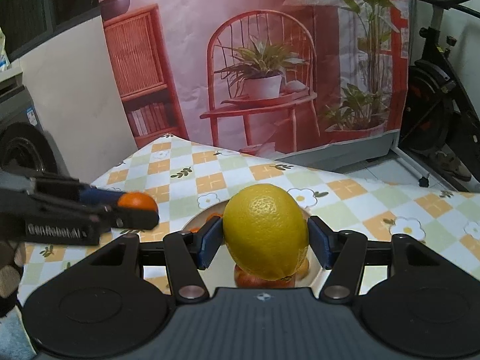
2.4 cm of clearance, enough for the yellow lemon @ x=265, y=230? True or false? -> false
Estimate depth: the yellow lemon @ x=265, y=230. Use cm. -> 12 cm
